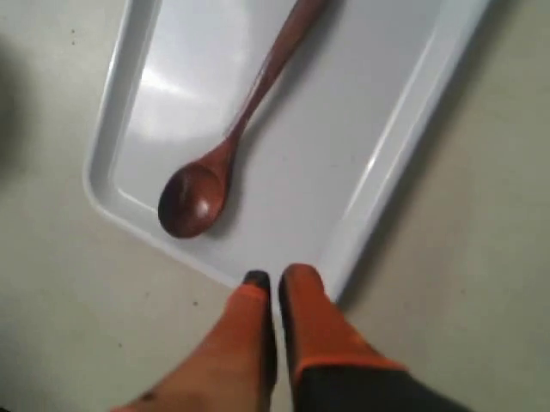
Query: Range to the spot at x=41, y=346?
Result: about 36.0 cm
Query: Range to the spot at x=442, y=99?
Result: about 21.8 cm
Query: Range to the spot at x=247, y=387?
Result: about 6.5 cm
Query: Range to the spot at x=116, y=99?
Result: about 28.7 cm
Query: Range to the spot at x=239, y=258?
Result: about 27.6 cm
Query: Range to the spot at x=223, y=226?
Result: about 27.7 cm
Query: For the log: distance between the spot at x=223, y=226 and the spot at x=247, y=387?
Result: about 21.4 cm
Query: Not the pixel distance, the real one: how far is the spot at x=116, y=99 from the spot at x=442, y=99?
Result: about 20.5 cm
